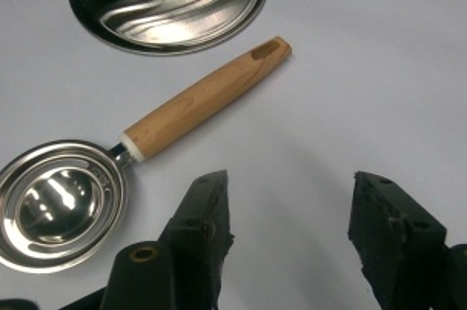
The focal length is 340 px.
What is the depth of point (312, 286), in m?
0.174
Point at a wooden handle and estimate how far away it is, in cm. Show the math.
Pixel: (214, 92)
Opposite edges: (197, 81), (217, 111)
Apparent size = √((217 - 197)² + (111 - 81)²) = 36 px
Physical size ≈ 2.1 cm
Distance = focal length · physical size / apparent size = 340 · 2.1 / 36 = 19.8 cm
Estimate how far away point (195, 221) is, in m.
0.078
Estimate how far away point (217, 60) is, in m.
0.224
